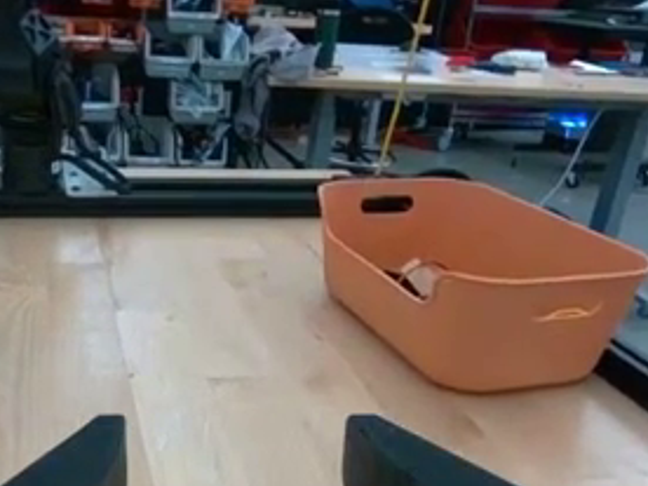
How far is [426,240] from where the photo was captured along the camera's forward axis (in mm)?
628

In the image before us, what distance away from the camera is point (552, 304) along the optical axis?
45.6 centimetres

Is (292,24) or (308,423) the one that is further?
(292,24)

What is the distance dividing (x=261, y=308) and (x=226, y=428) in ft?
0.528

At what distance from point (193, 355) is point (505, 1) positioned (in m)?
4.782

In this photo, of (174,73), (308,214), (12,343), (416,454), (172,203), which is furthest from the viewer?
(174,73)

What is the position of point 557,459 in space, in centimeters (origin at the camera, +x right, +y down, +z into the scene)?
(11.8, 11.3, 42.1)

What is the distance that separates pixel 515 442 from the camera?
429 millimetres

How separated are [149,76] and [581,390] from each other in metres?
1.855

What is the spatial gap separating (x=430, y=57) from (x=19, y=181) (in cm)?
219.4

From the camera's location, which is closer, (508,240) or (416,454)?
(416,454)

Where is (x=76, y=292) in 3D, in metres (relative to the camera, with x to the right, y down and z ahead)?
(-0.179, 0.035, 0.532)

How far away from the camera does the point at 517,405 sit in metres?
0.469

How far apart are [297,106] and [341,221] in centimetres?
223.1

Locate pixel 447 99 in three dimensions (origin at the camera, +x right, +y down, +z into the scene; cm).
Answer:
(34.8, -42.0, 245.3)

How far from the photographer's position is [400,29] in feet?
12.225

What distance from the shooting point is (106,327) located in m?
0.486

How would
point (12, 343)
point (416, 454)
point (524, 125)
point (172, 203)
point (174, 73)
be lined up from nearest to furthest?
point (416, 454) → point (12, 343) → point (172, 203) → point (174, 73) → point (524, 125)

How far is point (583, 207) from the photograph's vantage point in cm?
370.8

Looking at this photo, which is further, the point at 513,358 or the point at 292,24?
the point at 292,24

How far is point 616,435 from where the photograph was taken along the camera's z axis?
0.455 m

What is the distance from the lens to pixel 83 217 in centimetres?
68.6

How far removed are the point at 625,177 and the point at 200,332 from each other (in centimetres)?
279.6
